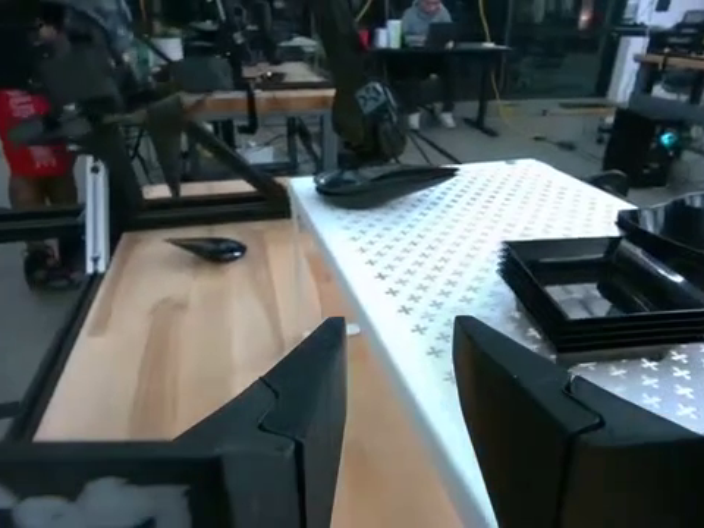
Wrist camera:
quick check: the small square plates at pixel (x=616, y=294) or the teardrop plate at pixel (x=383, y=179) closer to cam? small square plates
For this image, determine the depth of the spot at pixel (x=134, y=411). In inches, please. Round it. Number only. 14
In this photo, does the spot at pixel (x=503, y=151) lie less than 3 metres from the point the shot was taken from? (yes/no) no
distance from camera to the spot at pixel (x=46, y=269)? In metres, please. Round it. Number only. 2.09
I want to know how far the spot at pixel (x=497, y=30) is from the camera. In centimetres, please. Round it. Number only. 437
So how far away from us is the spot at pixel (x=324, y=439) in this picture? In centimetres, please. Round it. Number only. 8
